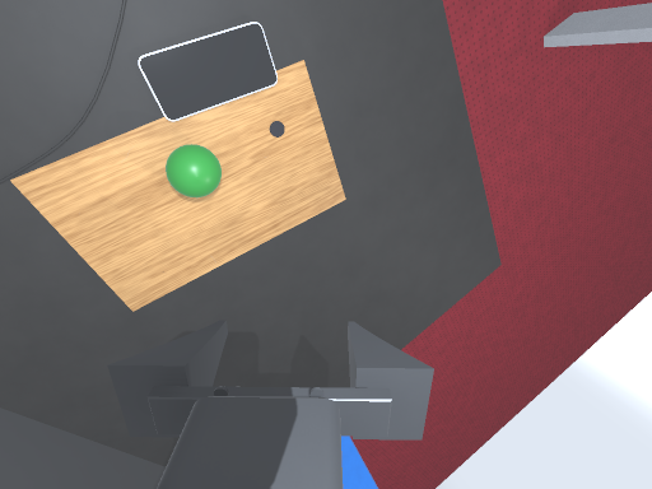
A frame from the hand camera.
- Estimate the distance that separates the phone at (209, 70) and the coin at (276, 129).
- 10.8 centimetres
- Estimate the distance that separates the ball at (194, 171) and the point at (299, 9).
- 24.2 centimetres
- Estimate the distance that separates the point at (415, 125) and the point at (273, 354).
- 49.2 centimetres
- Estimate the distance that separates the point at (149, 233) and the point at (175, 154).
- 12.8 centimetres
